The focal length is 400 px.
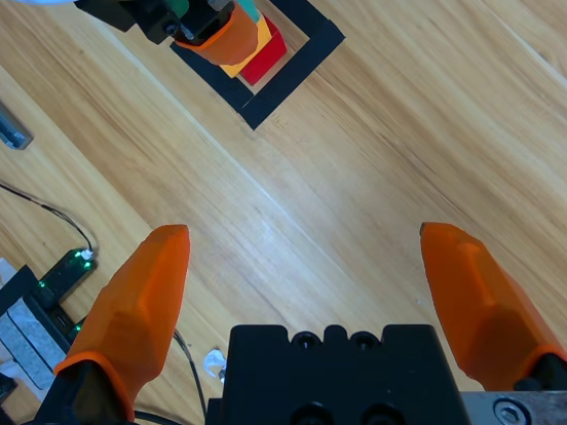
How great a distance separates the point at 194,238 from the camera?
1.104 feet

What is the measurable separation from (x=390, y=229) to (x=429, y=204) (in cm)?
3.5

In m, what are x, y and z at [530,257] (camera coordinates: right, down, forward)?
(0.186, 0.034, 0.297)

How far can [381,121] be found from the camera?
1.023 feet

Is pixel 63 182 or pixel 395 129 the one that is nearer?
pixel 395 129

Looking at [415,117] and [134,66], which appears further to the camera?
[134,66]

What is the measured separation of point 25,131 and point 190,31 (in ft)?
0.857

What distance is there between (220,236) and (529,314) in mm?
263

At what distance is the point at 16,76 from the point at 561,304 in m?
0.488

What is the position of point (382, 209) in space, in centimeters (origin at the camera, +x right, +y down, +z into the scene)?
(7.7, -0.2, 31.3)

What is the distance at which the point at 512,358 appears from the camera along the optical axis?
9.5 cm

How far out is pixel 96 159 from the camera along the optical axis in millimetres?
348

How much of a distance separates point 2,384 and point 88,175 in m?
0.205

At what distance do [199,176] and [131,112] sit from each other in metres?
0.081

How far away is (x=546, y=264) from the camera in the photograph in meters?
0.296

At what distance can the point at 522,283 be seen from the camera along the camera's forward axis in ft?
0.980

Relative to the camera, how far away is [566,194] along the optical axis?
0.292 metres

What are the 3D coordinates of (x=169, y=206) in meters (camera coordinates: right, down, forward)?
(-0.095, -0.005, 0.339)

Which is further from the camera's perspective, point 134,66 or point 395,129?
point 134,66

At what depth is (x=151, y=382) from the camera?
0.346 metres

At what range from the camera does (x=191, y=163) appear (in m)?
0.336
